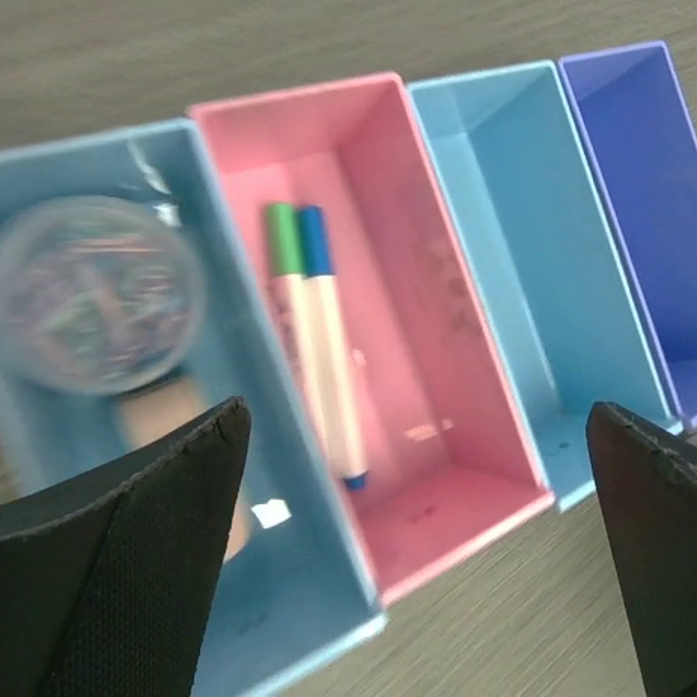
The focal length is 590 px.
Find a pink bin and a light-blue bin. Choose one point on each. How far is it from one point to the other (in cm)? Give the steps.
Pink bin: at (334, 146), depth ~ 26.2 cm
Light-blue bin: at (499, 125), depth ~ 27.9 cm
Gap in the image plane ~ 7.6 cm
Depth gap = 27.9 - 26.2 = 1.7 cm
Straight-line distance = sqrt(gap in the image plane**2 + depth gap**2) = sqrt(7.6**2 + 1.7**2) = 7.8 cm
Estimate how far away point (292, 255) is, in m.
0.239
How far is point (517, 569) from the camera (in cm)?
29.9
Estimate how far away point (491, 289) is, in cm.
30.1
